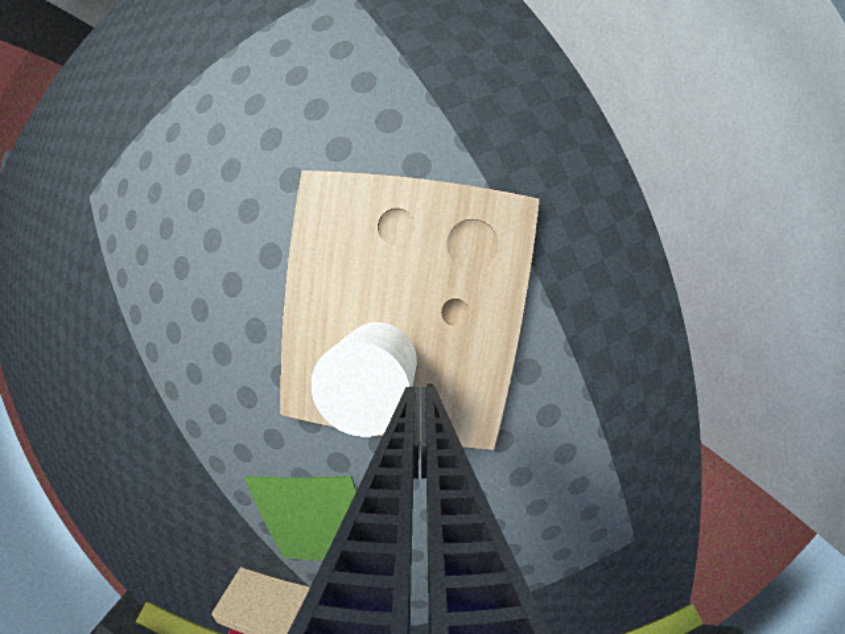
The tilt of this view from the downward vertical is 8°.
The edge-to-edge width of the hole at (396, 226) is 2.3 centimeters.
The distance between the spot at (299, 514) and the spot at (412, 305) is 20.7 centimeters.
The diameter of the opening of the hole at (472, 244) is 3.2 centimeters.
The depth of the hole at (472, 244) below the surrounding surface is 0.3 centimeters.
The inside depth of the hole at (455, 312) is 0.7 centimeters.
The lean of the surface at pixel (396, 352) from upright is 1°.
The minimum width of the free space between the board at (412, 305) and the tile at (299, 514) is 4.6 centimeters.
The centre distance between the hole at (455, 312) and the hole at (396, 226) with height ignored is 6.4 centimeters.
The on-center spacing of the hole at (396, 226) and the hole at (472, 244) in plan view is 4.8 centimeters.
